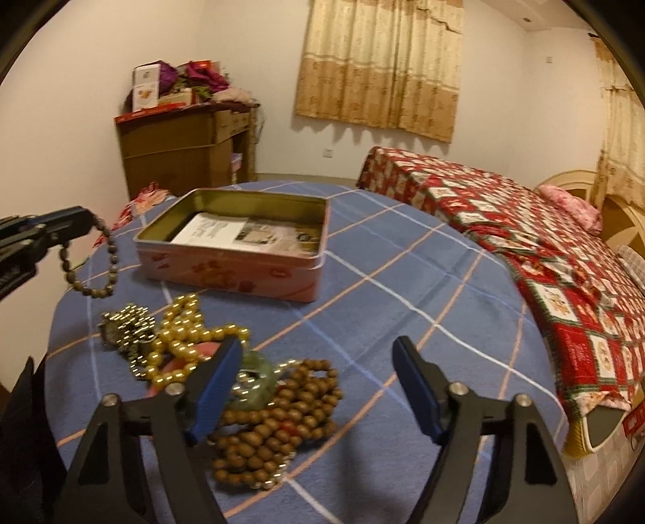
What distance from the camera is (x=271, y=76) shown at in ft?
5.379

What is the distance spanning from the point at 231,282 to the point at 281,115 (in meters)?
2.228

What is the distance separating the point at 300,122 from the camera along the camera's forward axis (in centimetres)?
194.8

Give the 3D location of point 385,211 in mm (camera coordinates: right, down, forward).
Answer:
(125, -111, 411)

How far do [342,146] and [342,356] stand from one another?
231.9cm

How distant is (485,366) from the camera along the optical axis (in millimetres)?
172

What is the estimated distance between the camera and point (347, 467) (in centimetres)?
11.4

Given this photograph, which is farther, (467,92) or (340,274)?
(467,92)

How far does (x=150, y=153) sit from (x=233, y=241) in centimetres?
118.7

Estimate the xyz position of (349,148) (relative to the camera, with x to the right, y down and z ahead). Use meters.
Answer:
(0.328, -1.198, 2.116)

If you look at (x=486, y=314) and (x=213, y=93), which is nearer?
(x=486, y=314)

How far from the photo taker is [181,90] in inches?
37.19

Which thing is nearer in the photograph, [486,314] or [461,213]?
[486,314]

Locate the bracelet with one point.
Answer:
(100,266)

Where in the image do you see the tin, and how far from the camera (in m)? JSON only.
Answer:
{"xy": [225, 270], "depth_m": 0.215}

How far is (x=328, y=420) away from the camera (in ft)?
0.418

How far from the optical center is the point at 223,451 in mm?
92

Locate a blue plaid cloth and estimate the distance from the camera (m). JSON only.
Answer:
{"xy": [402, 282], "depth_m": 0.265}

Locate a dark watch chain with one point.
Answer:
[125,327]

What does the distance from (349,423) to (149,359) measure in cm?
14.4

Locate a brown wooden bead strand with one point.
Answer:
(282,418)

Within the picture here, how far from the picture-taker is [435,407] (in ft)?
0.205

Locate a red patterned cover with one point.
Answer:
(544, 241)
